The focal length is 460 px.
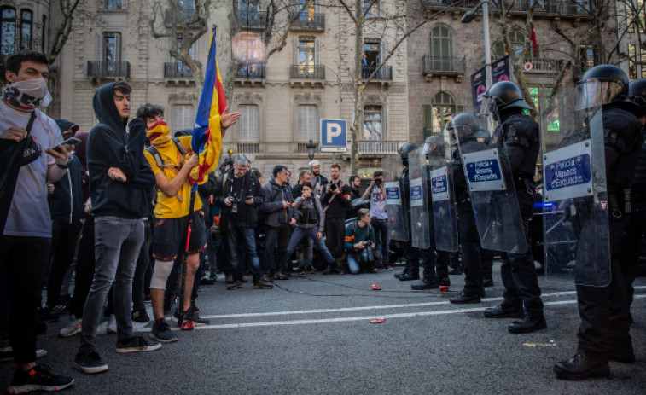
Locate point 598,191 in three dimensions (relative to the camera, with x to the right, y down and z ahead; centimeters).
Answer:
(173, -4, 286)

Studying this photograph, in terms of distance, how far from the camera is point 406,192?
7.88 m

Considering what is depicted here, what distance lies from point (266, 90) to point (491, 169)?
2412cm

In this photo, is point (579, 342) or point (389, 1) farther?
point (389, 1)

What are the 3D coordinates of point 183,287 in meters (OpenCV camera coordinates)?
(-1.34, 0.87, 4.42)

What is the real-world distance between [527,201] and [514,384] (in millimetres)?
2035

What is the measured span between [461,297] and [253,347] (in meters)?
2.74

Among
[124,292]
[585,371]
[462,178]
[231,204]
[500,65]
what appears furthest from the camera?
[500,65]

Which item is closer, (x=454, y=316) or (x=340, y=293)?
(x=454, y=316)

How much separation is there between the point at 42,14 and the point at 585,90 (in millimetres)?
28407

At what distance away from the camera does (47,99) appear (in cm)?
316

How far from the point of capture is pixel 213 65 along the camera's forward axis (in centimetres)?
436

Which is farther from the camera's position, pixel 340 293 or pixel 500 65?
pixel 500 65

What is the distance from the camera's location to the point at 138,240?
3.62 meters

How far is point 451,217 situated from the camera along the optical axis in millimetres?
5844

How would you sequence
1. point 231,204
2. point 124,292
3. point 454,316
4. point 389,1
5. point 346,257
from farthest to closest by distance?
point 389,1 → point 346,257 → point 231,204 → point 454,316 → point 124,292

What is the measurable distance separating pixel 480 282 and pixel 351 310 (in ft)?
5.31

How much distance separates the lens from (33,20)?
2386 centimetres

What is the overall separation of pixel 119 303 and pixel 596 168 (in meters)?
3.52

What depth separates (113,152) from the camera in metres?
3.39

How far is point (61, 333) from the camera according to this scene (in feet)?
13.5

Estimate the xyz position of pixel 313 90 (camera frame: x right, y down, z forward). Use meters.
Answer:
(-0.56, -6.41, 27.23)

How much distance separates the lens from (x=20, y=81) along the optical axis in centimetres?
295
